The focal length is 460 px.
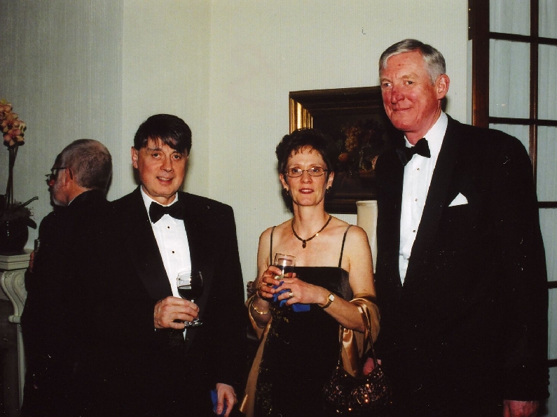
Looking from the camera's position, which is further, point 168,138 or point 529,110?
point 529,110

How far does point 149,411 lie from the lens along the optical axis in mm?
1841

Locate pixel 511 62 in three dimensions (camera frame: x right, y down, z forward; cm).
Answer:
(159, -99, 311)

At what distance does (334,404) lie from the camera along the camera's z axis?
1775 millimetres

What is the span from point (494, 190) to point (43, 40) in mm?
3251

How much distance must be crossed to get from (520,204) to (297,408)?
1.21 m

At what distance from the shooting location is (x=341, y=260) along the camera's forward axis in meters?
2.05

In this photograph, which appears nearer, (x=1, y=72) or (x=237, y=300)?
(x=237, y=300)

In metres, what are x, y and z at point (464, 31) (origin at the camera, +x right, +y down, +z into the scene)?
(1.22, -1.17, 3.01)

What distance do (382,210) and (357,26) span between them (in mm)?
1840

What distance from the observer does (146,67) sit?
3171 mm

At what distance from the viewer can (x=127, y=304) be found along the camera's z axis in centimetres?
183

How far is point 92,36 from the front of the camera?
3.15 meters

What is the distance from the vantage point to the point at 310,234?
2.15 metres

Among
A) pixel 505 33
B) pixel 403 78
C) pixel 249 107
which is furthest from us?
pixel 249 107

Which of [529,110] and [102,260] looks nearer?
[102,260]

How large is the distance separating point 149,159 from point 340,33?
2016mm

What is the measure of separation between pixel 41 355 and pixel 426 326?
1.76 m

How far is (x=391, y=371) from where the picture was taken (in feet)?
6.27

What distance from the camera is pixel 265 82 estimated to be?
3.62 metres

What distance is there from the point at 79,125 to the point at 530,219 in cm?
283

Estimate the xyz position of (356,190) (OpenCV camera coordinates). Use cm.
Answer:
(56, -13, 331)

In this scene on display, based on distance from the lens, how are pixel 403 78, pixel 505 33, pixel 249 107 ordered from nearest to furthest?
1. pixel 403 78
2. pixel 505 33
3. pixel 249 107
